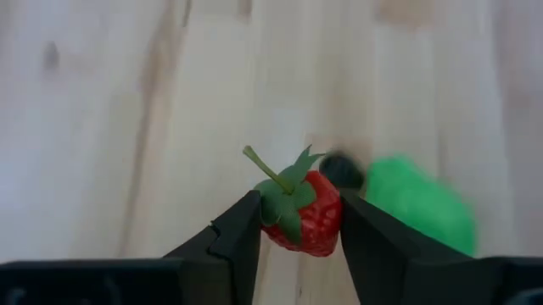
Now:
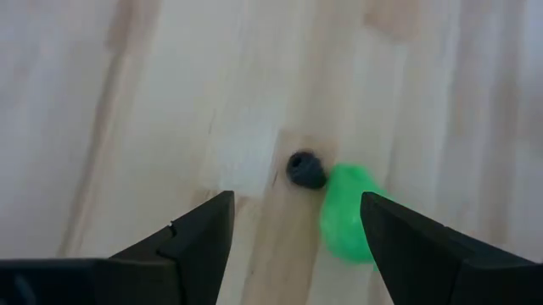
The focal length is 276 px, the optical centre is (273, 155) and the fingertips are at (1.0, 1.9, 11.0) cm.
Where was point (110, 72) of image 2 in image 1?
[143, 110]
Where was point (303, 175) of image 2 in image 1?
[338, 175]
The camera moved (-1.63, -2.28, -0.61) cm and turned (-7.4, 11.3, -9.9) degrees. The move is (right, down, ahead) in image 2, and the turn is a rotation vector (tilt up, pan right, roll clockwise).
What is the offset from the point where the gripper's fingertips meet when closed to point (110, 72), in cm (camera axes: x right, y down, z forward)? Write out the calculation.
In image 1: (143, 110)
Lens distortion: small
Corrected for the turn = (143, 110) rotated by (7.4, -11.3, 9.9) degrees = (77, 33)
Disparity in y = 33 - 72 = -39 px
Pixels from centre = 33 - 155 = -122 px
Depth = (focal length * move down - pixels from centre * move ahead) / disparity = (276 * (-2.28) - (-122) * (-0.61)) / (-39) = (-629.28 - 74.42) / (-39) = -703.7 / (-39) = 18.0 cm
Right of the camera ≈ -10.8 cm
Down from the camera ≈ -5.5 cm
Offset = (right, down, depth) - fingertips = (-10.8, -5.5, 18.0) - (1.0, 1.9, 11.0) = (-11.8, -7.4, 7.0) cm
Between the fingers? no
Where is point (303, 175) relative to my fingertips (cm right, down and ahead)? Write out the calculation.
In image 1: (338, 175)
Lens distortion: small
Corrected for the turn = (338, 175) rotated by (7.4, -11.3, 9.9) degrees = (281, 145)
Disparity in y = 145 - 175 = -30 px
Pixels from centre = 145 - 155 = -10 px
Depth = (focal length * move down - pixels from centre * move ahead) / disparity = (276 * (-2.28) - (-10) * (-0.61)) / (-30) = (-629.28 - 6.1) / (-30) = -635.38 / (-30) = 21.2 cm
Right of the camera = (x - centre x) * depth / focal length = (303 - 273) * 21.2 / 276 = 2.3 cm
Down from the camera = (y - centre y) * depth / focal length = (175 - 155) * 21.2 / 276 = 1.5 cm
Offset = (right, down, depth) - fingertips = (2.3, 1.5, 21.2) - (1.0, 1.9, 11.0) = (1.3, -0.4, 10.2) cm
Between the fingers? no
